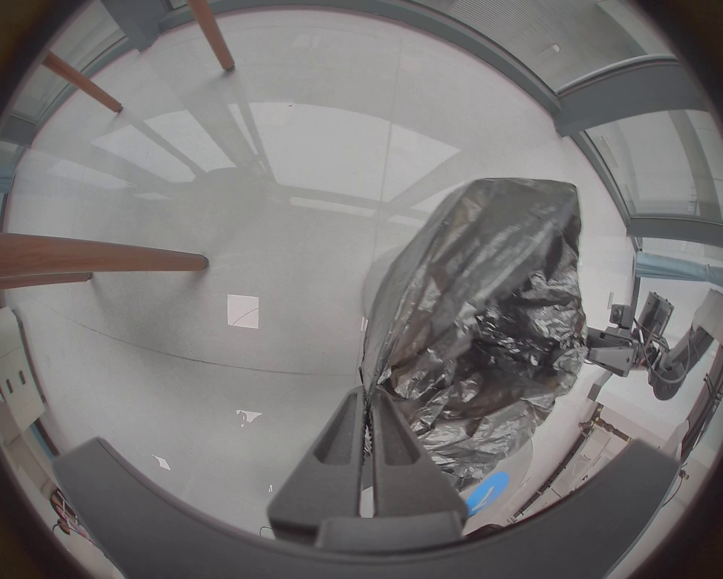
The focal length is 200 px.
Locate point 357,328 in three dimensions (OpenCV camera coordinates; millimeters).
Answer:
(-7, 72, 344)

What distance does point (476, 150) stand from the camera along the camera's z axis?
1.082ft

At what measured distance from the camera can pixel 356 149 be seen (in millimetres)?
285

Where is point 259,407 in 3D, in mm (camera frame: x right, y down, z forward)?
(-206, 238, 328)

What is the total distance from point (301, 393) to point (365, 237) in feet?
1.02

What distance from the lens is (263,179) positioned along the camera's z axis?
267 mm

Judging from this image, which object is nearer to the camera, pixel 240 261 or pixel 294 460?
pixel 240 261

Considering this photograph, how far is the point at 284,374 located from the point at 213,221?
296 millimetres

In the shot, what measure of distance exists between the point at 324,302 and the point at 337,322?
4.3 cm

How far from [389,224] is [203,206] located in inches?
12.48

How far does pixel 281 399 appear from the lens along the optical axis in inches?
13.19

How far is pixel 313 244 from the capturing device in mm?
304

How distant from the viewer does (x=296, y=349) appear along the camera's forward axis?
0.33m

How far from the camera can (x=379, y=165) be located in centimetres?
29.9

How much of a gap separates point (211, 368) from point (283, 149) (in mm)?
413

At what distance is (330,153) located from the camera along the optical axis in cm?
27.9

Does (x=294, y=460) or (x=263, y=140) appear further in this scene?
(x=294, y=460)

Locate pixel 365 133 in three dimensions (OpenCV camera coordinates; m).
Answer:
(0.005, -0.268, 0.282)

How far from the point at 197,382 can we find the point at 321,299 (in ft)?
1.03

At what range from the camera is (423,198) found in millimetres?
327
